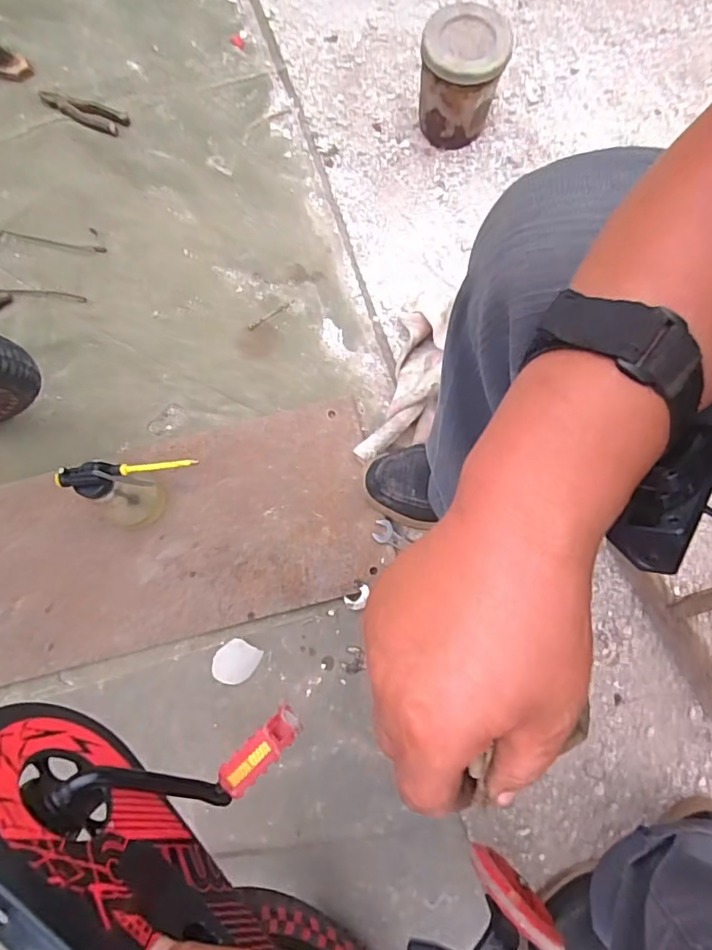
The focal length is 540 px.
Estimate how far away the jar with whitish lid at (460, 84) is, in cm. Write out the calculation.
Opposite edges: (468, 2), (463, 147)
Actual span parallel to the image plane ≈ 22.4 cm
Span in the image = √((468 - 463)² + (147 - 2)²) = 145 px
Depth = focal length × actual span / span in the image = 540 × 22.4 / 145 = 83.4 cm
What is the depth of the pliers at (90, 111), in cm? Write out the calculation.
Opposite edges: (38, 93), (126, 128)
Actual span parallel to the image plane ≈ 15.4 cm
Span in the image = √((126 - 38)² + (128 - 93)²) = 95 px
Depth = focal length × actual span / span in the image = 540 × 15.4 / 95 = 87.5 cm
